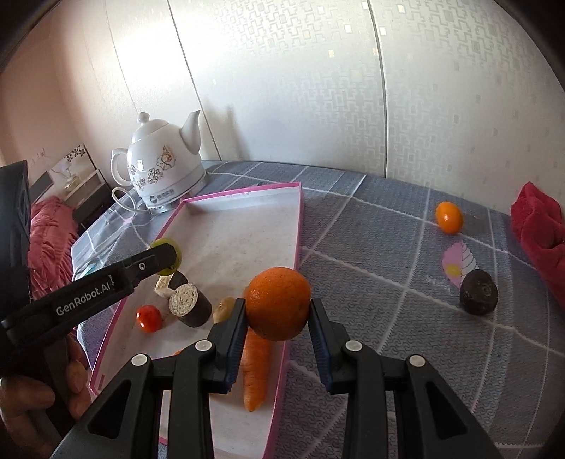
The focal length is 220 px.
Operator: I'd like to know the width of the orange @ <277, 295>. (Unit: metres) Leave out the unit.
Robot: 0.033
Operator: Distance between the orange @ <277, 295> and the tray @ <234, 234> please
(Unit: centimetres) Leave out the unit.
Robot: 17.5
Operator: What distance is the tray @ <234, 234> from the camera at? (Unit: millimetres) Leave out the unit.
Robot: 269
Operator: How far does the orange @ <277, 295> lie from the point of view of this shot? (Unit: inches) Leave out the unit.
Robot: 4.2
